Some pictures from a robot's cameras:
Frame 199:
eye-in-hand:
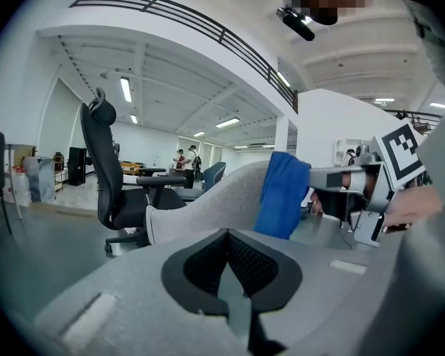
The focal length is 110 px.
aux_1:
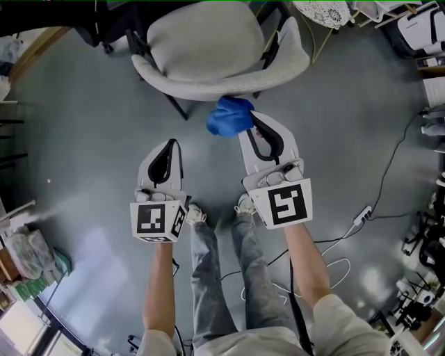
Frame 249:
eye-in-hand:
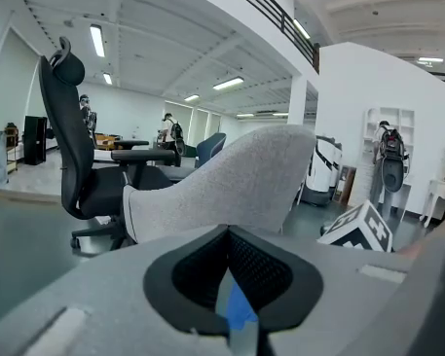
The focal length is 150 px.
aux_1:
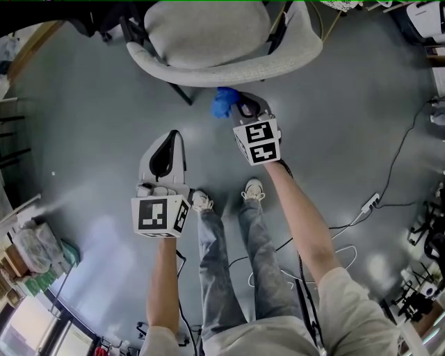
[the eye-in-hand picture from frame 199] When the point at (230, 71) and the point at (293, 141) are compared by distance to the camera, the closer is the point at (230, 71).
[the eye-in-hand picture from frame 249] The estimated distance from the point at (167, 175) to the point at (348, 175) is 9 feet.
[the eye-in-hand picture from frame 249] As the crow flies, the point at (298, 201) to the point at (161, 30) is 12 feet.
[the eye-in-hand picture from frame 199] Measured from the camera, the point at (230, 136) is 17 feet away.
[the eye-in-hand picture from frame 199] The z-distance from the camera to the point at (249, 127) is 14 feet.
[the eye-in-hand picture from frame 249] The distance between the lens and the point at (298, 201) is 7 feet.
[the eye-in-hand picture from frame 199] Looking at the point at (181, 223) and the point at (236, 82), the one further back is the point at (236, 82).
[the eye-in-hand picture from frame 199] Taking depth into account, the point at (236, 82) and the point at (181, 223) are 8 feet apart.
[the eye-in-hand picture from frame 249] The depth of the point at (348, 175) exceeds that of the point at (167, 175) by 3 feet.
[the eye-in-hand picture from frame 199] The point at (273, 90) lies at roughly 7 feet from the camera.
